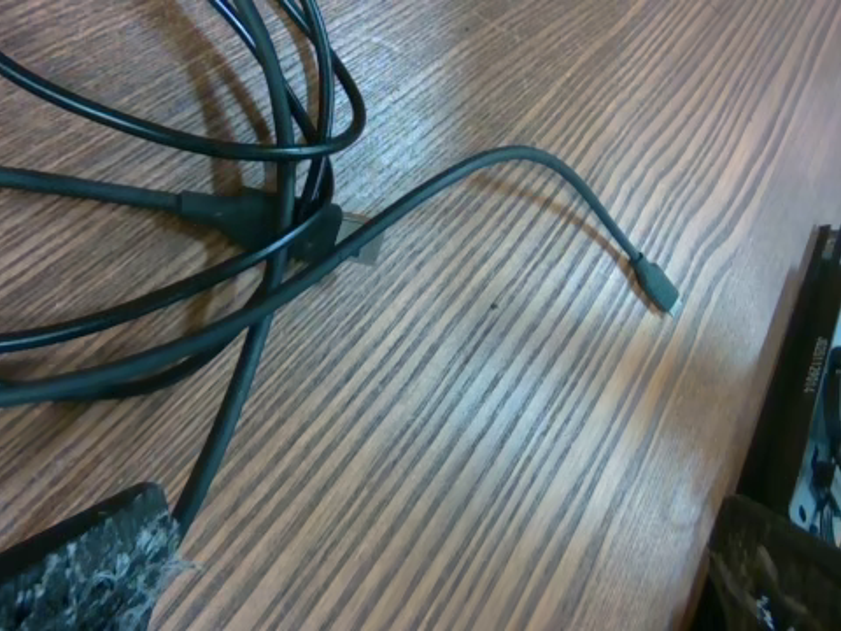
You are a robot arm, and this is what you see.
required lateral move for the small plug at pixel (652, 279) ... Right.
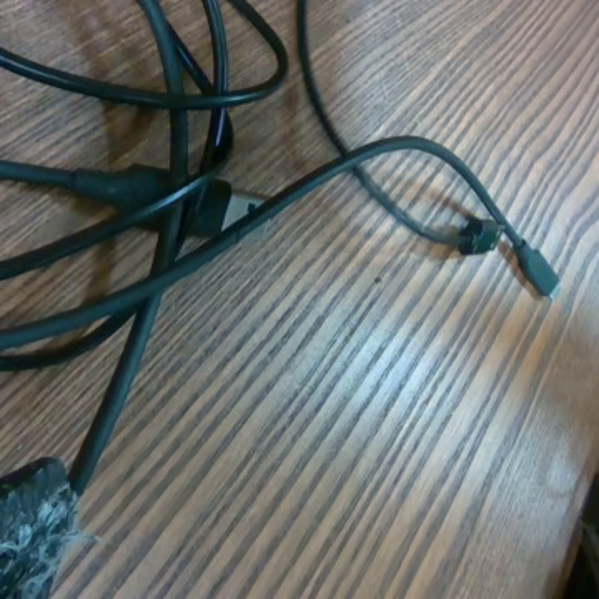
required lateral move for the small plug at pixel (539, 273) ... Right.
